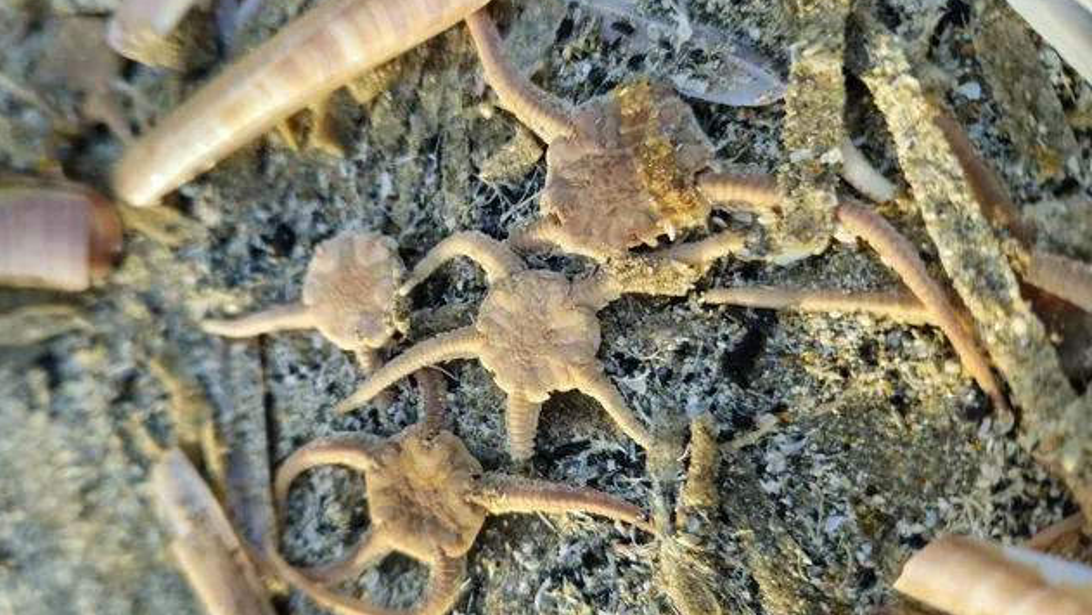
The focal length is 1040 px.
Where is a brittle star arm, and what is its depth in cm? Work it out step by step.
Location: (888, 255)
Endpoints: (705, 172), (1006, 404)
Span in pixels = sqrt((1006 - 705)**2 + (404 - 172)**2) = 380 px
Actual span ~ 4.6 cm
Distance from the camera = focal length * actual span / span in pixels = 1040 * 4.6 / 380 = 12.6 cm
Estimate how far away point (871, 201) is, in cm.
12.9
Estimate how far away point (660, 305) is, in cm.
14.0
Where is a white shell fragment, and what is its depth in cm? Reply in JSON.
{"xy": [222, 576], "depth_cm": 16.5}
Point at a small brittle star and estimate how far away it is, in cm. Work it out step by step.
Location: (540, 330)
Endpoints: (340, 406), (741, 243)
Span in pixels = sqrt((741 - 340)**2 + (406 - 243)**2) = 433 px
Actual span ~ 5.8 cm
Distance from the camera = focal length * actual span / span in pixels = 1040 * 5.8 / 433 = 13.9 cm
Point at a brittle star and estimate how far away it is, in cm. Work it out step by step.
Location: (694, 187)
Endpoints: (466, 21), (1001, 390)
Span in pixels = sqrt((1001 - 466)**2 + (390 - 21)**2) = 650 px
Actual span ~ 8.5 cm
Distance from the camera = focal length * actual span / span in pixels = 1040 * 8.5 / 650 = 13.6 cm
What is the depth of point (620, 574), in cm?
13.9
